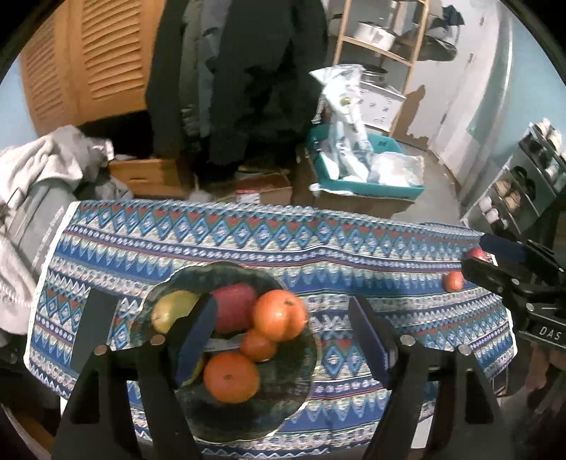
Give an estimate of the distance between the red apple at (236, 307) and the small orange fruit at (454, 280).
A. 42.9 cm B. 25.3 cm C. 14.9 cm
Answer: A
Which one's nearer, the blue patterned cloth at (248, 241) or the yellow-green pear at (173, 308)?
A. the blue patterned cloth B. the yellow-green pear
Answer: B
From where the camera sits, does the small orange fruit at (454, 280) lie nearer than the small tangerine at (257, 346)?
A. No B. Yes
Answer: A
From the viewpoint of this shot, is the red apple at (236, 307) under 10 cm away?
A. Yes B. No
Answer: B
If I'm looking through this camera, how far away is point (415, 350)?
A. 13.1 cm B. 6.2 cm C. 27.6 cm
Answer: B
